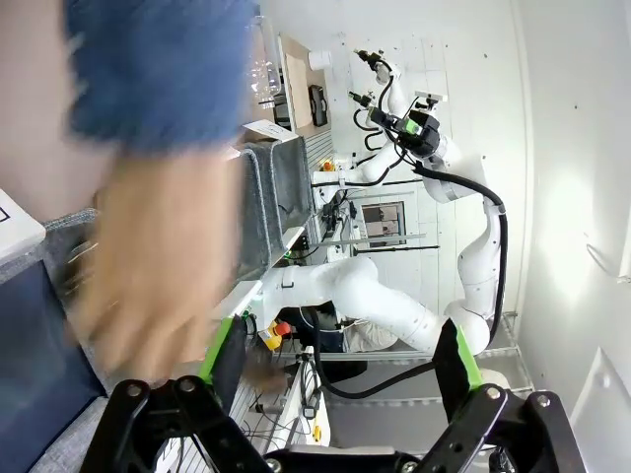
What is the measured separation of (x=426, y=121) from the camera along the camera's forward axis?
0.726 m

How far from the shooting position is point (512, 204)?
3.681 m

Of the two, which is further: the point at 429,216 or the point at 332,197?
the point at 429,216

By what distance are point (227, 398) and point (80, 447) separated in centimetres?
32.1

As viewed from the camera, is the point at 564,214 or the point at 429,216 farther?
the point at 429,216

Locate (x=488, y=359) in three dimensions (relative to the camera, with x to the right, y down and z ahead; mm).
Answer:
(2281, 1548, 4161)

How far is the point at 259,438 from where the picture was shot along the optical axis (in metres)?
0.932

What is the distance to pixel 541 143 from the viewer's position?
10.547 feet

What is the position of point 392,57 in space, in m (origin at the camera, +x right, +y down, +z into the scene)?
(0.799, -1.897, 3.295)

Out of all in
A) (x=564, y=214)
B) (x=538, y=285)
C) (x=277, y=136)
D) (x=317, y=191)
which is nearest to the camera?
(x=277, y=136)

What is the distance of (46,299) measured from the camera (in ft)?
0.928

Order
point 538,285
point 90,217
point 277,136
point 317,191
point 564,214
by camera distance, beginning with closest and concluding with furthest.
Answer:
point 90,217 → point 277,136 → point 317,191 → point 564,214 → point 538,285

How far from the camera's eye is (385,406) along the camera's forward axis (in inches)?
138.12

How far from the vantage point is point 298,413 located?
3.695ft

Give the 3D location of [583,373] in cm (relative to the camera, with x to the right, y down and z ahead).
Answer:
(268.8, 132.8, 269.0)

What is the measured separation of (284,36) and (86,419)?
6.340 ft

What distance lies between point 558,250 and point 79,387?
403.7 centimetres

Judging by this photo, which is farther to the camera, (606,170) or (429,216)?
(429,216)

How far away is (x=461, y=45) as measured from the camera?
3111mm

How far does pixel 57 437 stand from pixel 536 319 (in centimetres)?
463.0

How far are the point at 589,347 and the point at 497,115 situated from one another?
8.442ft

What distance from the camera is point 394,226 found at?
3.469m

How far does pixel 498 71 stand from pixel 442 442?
4059 millimetres
